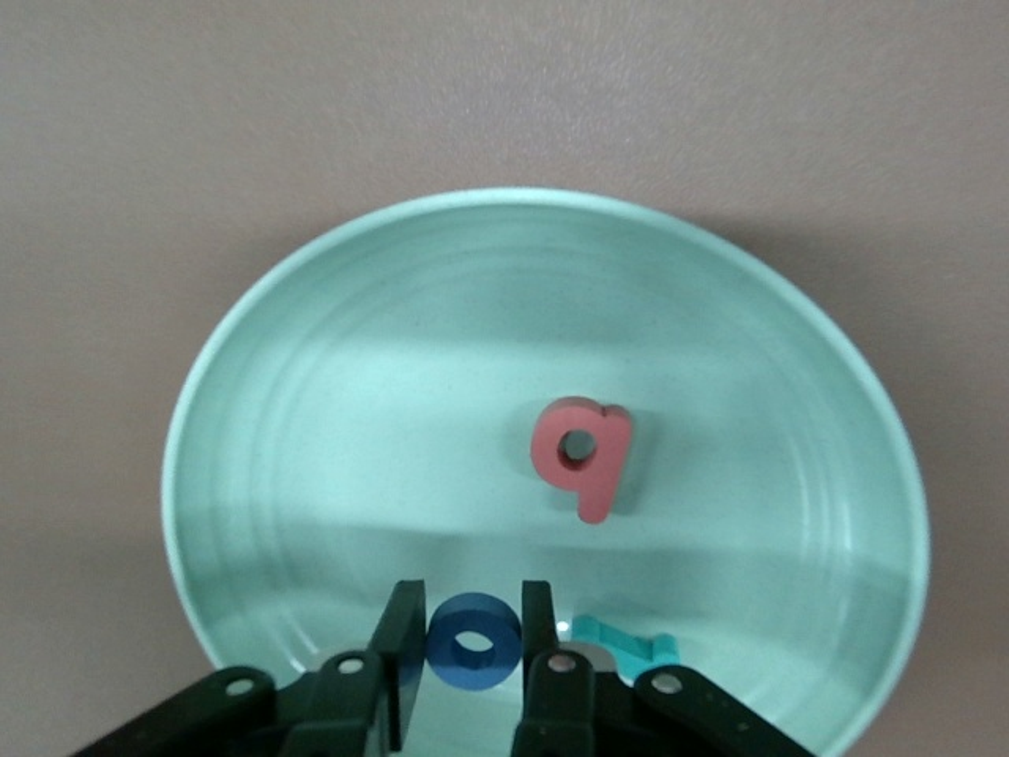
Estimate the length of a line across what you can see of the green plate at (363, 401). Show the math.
True size ≈ 18.1 cm
Edge pixels: (178, 404), (924, 503)
Size in the image = sqrt((924 - 178)^2 + (503 - 404)^2) = 753 px
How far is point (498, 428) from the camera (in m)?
0.17
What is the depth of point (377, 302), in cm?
15.8
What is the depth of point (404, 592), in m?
0.15
